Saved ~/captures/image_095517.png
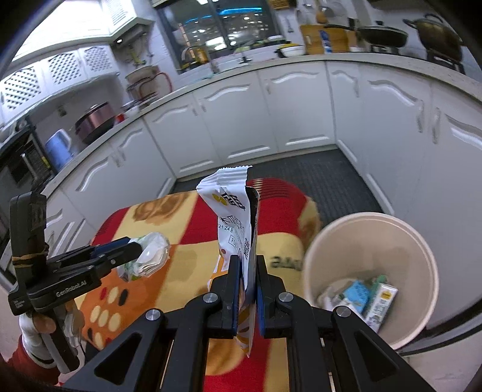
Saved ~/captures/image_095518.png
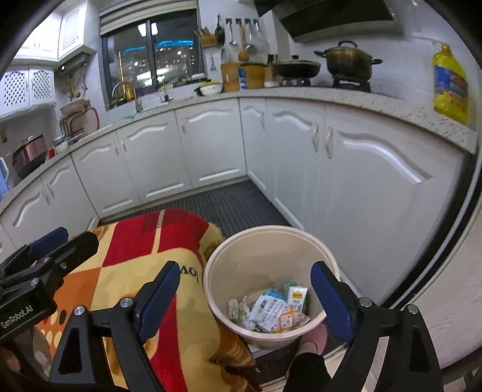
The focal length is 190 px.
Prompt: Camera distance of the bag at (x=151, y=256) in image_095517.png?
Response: Roughly 16.9 centimetres.

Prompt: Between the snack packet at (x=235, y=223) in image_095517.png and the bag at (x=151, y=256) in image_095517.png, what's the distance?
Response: Somewhere around 11.3 centimetres.

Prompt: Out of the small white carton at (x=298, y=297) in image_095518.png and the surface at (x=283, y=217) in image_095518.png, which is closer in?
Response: The small white carton at (x=298, y=297) in image_095518.png, it seems.

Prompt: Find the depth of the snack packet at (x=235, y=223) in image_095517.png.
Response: That's 11.1 centimetres.

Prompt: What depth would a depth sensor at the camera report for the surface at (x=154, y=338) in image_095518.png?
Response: Approximately 18.6 centimetres.

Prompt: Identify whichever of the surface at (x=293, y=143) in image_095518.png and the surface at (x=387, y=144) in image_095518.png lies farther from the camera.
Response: The surface at (x=293, y=143) in image_095518.png, by depth.

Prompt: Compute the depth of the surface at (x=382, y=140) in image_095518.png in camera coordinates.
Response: 32.7 centimetres.

